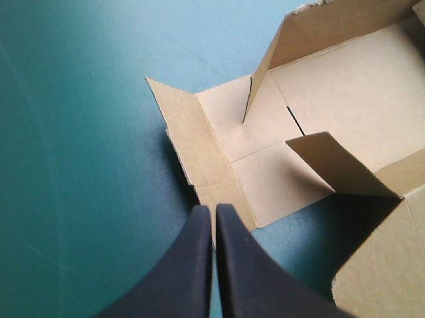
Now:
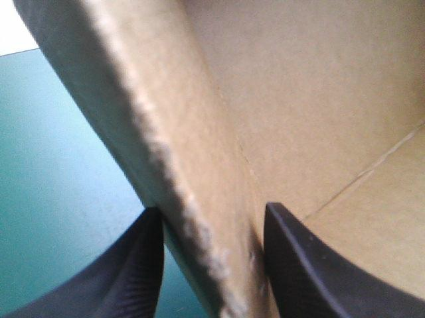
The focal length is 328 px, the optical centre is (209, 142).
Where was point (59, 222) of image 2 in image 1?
[215, 75]
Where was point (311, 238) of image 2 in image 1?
on the gripper
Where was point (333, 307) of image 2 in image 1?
on the gripper
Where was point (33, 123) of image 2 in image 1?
out of view
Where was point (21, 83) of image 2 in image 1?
out of view
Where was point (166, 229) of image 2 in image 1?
on the gripper
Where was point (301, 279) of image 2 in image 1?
on the gripper
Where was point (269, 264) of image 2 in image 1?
on the gripper
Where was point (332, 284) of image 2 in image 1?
on the gripper
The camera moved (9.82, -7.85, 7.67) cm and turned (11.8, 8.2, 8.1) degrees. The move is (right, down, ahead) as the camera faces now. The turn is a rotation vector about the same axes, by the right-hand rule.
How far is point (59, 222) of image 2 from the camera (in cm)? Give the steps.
Match in image 1: (215, 75)
Lens distortion: small
Corrected for the turn = (215, 75) rotated by (-11.8, -8.2, -8.1) degrees = (164, 146)
Disparity in x = 164 - 59 = 105 px
Pixels from centre = 164 - 209 = -45 px
Depth = (focal length · move right - pixels from centre · move ahead) / disparity = (328 · 9.82 - (-45) · 7.67) / 105 = (3220.96 - (-345.15)) / 105 = 3566.11 / 105 = 34.0 cm
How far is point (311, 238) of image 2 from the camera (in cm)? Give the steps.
Match in image 1: it moves with the camera, so can't triangulate
Depth by eye ≈ 9.0 cm
